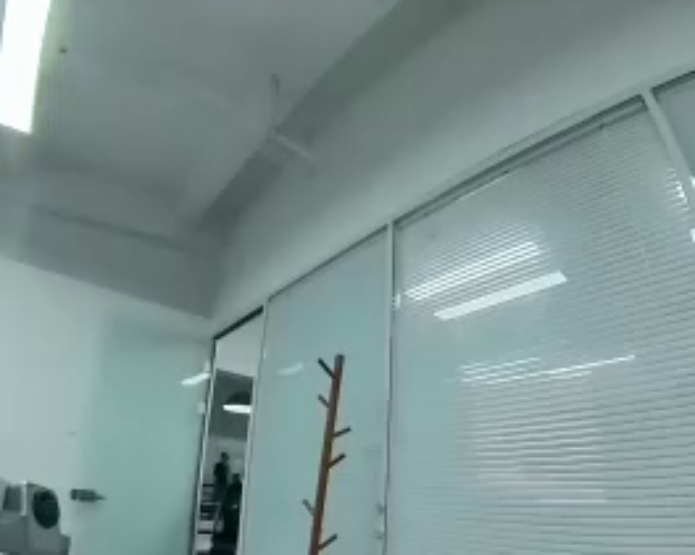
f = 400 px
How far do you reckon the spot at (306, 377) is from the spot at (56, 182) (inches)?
~109.0 inches
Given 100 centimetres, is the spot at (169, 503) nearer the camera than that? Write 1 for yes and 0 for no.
0
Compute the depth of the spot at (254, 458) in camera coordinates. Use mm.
~2107 millimetres
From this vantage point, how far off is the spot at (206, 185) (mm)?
~3241 millimetres
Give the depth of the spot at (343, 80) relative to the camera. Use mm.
~2562 millimetres
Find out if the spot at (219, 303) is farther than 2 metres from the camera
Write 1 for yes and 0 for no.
1
